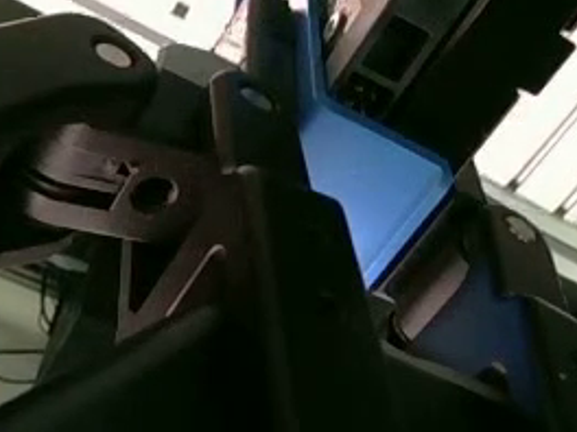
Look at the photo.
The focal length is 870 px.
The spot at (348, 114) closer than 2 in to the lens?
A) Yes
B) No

B

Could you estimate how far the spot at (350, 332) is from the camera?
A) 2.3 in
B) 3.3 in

B

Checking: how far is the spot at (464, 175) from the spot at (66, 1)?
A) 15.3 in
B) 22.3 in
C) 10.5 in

A

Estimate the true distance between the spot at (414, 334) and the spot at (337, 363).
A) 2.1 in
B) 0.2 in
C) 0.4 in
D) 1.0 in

A

